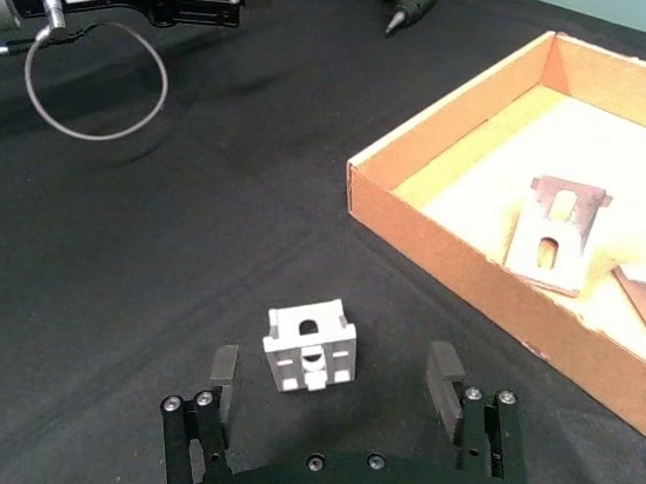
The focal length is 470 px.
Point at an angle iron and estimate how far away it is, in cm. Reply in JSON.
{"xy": [310, 345], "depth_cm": 17.4}
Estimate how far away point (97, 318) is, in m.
0.236
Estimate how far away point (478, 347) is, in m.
0.209
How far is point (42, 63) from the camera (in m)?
0.428
